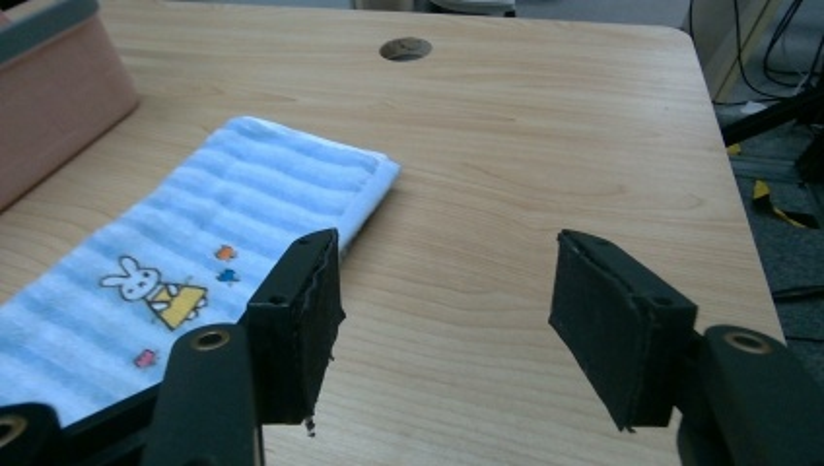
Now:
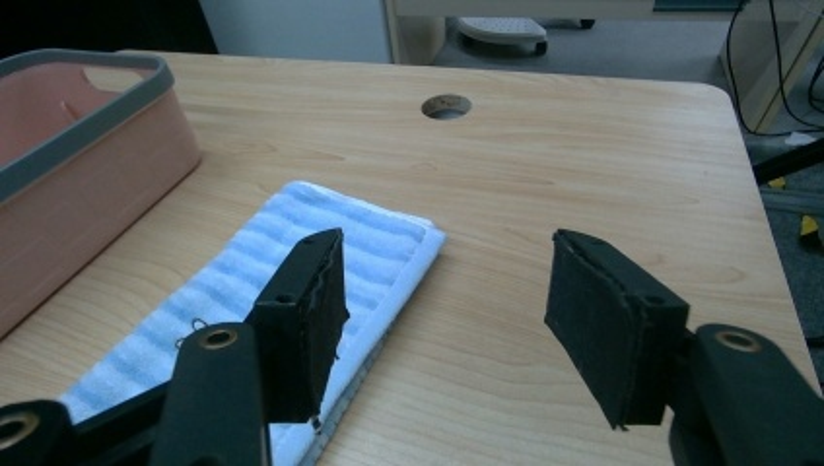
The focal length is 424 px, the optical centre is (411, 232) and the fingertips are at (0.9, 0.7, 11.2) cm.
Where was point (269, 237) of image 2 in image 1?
[209, 173]
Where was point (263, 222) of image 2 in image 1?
[204, 158]
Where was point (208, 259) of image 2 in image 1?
[141, 198]
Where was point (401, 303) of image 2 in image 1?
[351, 235]
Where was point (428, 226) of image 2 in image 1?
[382, 158]
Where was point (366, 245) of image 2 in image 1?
[315, 178]
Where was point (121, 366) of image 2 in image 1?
[34, 305]
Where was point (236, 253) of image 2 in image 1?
[171, 189]
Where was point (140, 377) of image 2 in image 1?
[57, 317]
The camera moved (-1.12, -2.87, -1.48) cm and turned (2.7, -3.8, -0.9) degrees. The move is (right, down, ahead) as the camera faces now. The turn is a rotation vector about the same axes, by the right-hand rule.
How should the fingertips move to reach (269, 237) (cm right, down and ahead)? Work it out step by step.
Match in image 1: (209, 173)
Lens distortion: small
Corrected for the turn = (209, 173) rotated by (-2.7, 3.8, 0.9) degrees = (244, 192)
Disparity in y = 192 - 237 = -45 px
Pixels from centre = 192 - 232 = -40 px
Depth = (focal length × move down - pixels from centre × move ahead) / disparity = (424 × (-2.87) - (-40) × (-1.48)) / (-45) = (-1216.88 - 59.2) / (-45) = -1276.08 / (-45) = 28.4 cm
Right of the camera = (x - centre x) × depth / focal length = (269 - 411) × 28.4 / 424 = -9.5 cm
Down from the camera = (y - centre y) × depth / focal length = (237 - 232) × 28.4 / 424 = 0.3 cm
Offset = (right, down, depth) - fingertips = (-9.5, 0.3, 28.4) - (0.9, 0.7, 11.2) = (-10.4, -0.4, 17.2) cm
If I closed now, would that point be between the fingertips? no
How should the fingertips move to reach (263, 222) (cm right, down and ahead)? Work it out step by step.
Match in image 1: (204, 158)
Lens distortion: small
Corrected for the turn = (204, 158) rotated by (-2.7, 3.8, 0.9) degrees = (240, 177)
Disparity in y = 177 - 222 = -45 px
Pixels from centre = 177 - 232 = -55 px
Depth = (focal length × move down - pixels from centre × move ahead) / disparity = (424 × (-2.87) - (-55) × (-1.48)) / (-45) = (-1216.88 - 81.4) / (-45) = -1298.28 / (-45) = 28.9 cm
Right of the camera = (x - centre x) × depth / focal length = (263 - 411) × 28.9 / 424 = -10.1 cm
Down from the camera = (y - centre y) × depth / focal length = (222 - 232) × 28.9 / 424 = -0.7 cm
Offset = (right, down, depth) - fingertips = (-10.1, -0.7, 28.9) - (0.9, 0.7, 11.2) = (-11.0, -1.4, 17.7) cm
If I closed now, would that point be between the fingertips? no
